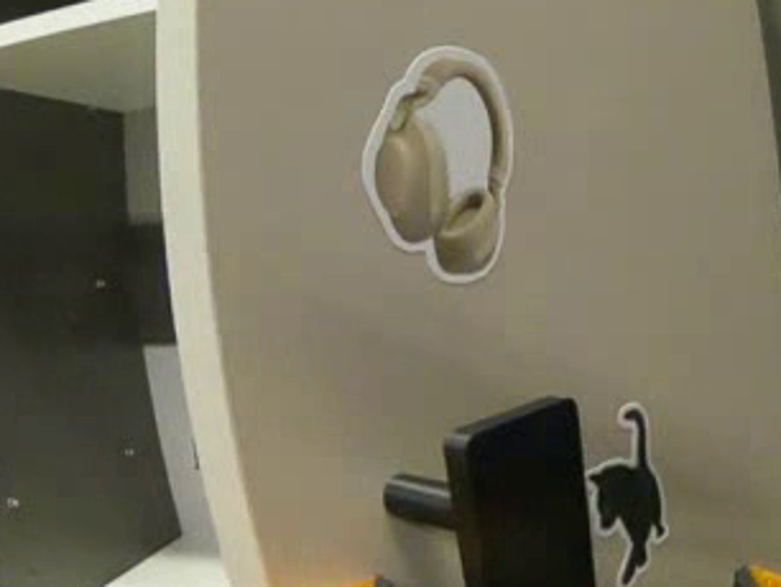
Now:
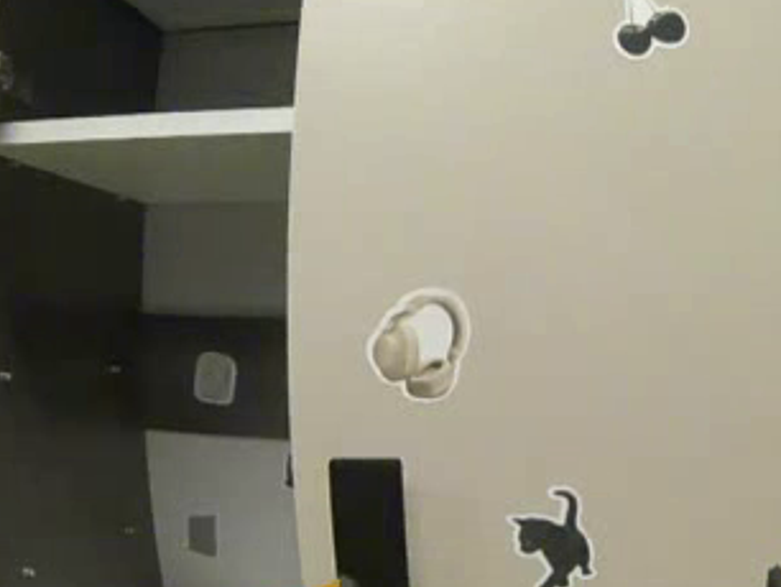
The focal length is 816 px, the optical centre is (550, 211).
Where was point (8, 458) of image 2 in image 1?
out of view
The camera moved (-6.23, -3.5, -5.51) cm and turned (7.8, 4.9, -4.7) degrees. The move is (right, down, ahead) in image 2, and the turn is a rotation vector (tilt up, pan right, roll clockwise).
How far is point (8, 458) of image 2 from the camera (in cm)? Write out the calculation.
Same point in image 1: out of view, so can't triangulate
Depth ≈ 43.7 cm
